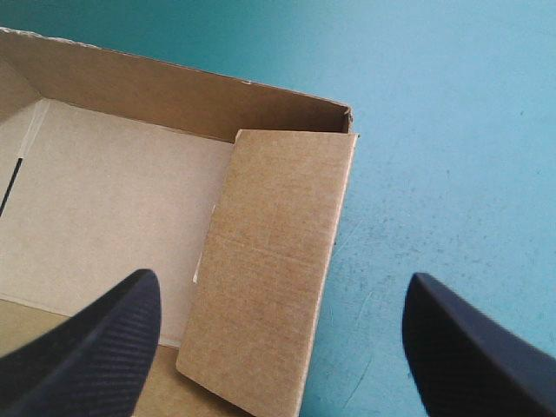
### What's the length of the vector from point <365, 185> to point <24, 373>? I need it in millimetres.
331 mm

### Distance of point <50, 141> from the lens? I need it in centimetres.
39.2 cm

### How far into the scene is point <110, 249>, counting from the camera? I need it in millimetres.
367 mm

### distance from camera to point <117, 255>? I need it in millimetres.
366 mm

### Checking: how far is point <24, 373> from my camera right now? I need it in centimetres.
7.0 cm

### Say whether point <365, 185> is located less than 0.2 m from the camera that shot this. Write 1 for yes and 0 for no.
0

